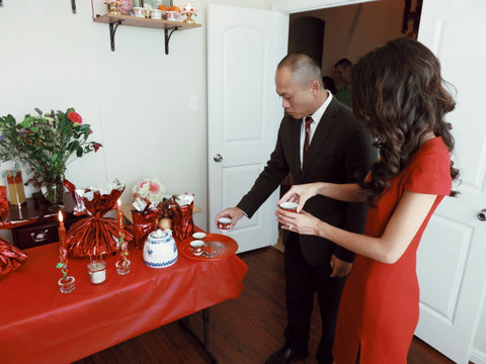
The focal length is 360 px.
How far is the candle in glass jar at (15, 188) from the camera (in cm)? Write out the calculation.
Edge pixels: (13, 170), (17, 206)
Real size: about 23.0 cm
Apparent size = sqrt((17 - 13)^2 + (206 - 170)^2) = 36 px
Distance = focal length * real size / apparent size = 360 * 23.0 / 36 = 230.0 cm
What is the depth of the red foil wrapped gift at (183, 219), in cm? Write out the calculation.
Edge pixels: (178, 204), (180, 241)
Real size: about 18.6 cm
Apparent size = sqrt((180 - 178)^2 + (241 - 204)^2) = 37 px
Distance = focal length * real size / apparent size = 360 * 18.6 / 37 = 181.0 cm
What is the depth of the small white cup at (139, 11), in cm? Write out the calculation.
Edge pixels: (132, 12), (146, 12)
Real size: about 9.7 cm
Apparent size = 146 - 132 = 14 px
Distance = focal length * real size / apparent size = 360 * 9.7 / 14 = 249.4 cm
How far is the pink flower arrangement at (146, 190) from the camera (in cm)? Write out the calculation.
Edge pixels: (131, 191), (165, 191)
Real size: about 25.0 cm
Apparent size = 165 - 131 = 34 px
Distance = focal length * real size / apparent size = 360 * 25.0 / 34 = 264.7 cm
